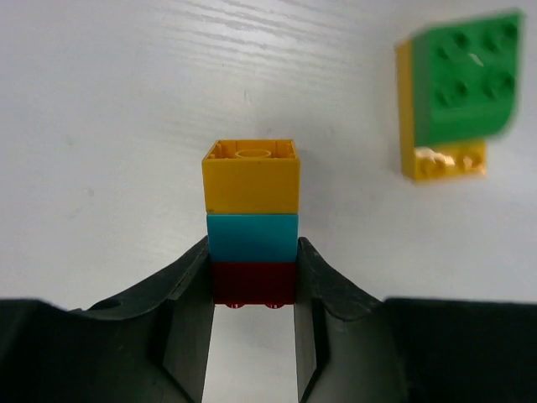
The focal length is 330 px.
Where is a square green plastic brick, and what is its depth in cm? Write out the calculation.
Pixel: (465, 62)
Endpoints: (466, 20), (470, 139)
Span in the image = √((470 − 466)² + (139 − 20)²) = 119 px
Actual span ≈ 4.3 cm
Distance = focal length × actual span / span in the image = 330 × 4.3 / 119 = 11.9 cm
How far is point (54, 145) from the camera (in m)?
0.175
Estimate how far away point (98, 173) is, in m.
0.177
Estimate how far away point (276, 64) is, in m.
0.156
